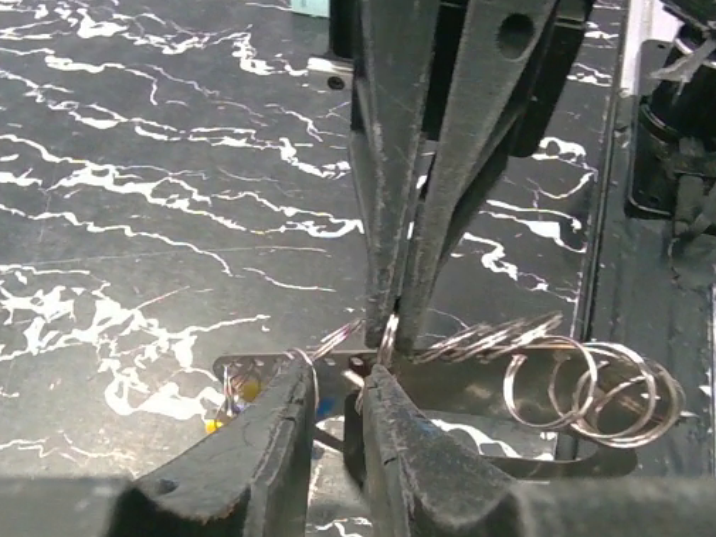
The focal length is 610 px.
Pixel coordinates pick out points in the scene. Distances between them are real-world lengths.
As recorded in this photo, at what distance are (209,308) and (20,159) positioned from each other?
19.1 centimetres

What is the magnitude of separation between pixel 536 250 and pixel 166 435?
229mm

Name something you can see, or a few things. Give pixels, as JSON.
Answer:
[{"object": "keyring", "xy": [550, 380]}, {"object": "keys", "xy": [238, 394]}]

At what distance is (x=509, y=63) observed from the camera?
0.462 ft

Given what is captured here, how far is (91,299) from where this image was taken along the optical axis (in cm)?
33.6

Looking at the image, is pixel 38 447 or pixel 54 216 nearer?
pixel 38 447

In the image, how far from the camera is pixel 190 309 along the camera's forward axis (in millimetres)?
332

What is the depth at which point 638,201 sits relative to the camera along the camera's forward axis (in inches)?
15.13

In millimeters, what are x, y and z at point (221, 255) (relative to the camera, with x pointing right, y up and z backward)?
(-80, 7, -358)

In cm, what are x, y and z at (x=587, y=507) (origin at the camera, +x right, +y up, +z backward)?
(1.2, -1.3, -3.2)

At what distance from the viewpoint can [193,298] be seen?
338mm

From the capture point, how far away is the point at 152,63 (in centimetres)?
48.4

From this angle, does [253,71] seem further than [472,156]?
Yes

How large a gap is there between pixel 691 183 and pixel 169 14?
1.408 ft

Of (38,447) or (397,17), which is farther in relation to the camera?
(38,447)

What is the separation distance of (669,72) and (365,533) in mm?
316

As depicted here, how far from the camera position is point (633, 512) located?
0.104 feet

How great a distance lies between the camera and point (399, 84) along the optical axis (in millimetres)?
145
